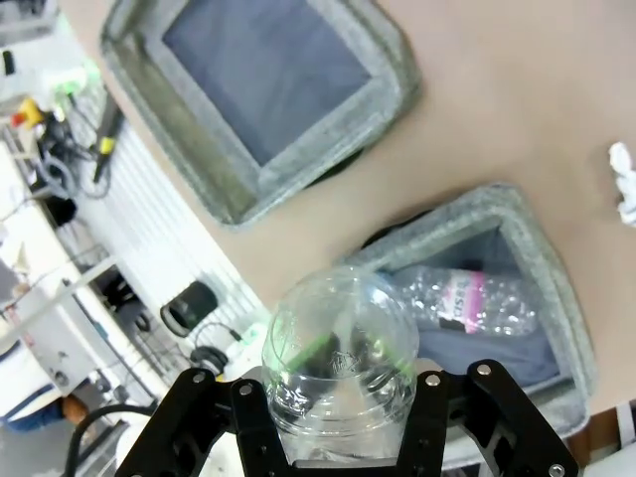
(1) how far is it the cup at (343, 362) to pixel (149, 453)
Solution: 63 mm
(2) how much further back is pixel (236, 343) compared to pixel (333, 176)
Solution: 386 mm
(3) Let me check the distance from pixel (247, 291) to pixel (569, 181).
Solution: 585 mm
